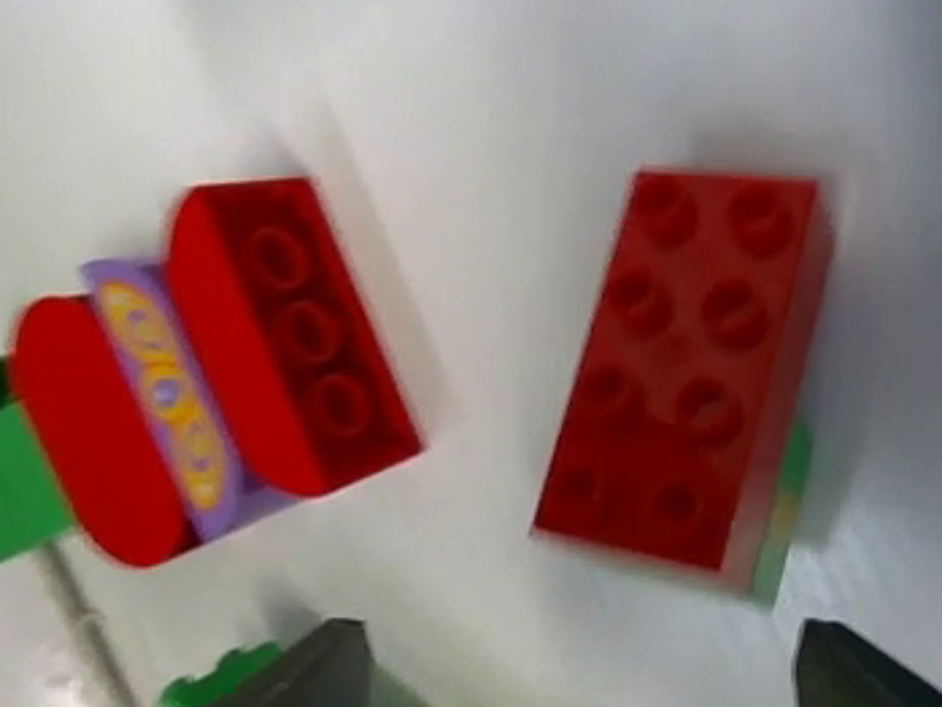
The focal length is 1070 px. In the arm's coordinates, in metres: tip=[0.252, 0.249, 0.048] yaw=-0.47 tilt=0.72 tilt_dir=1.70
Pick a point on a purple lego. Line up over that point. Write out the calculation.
Purple lego: at (222, 497)
Going straight down, the gripper lands at: (729, 521)
Offset right in the image ≈ -0.100 m
Offset up in the image ≈ 0.000 m
Image right, in the arm's axes = (cos(yaw), sin(yaw)) = (cos(-0.47), sin(-0.47)) = (0.892, -0.453)
Image up, in the arm's axes = (-sin(yaw), cos(yaw)) = (0.453, 0.892)
Move = offset right * image right + offset up * image up = -0.100 * (0.892, -0.453) + 0.000 * (0.453, 0.892) = (-0.089, 0.045) m
Goal = tip + move = (0.252, 0.249) + (-0.089, 0.045) = (0.163, 0.294) m
Distance to move = sqrt((-0.089)^2 + 0.045^2) = 0.100 m
Lined up to begin with (within 0.02 m)? 0.100 >= 0.02, so no
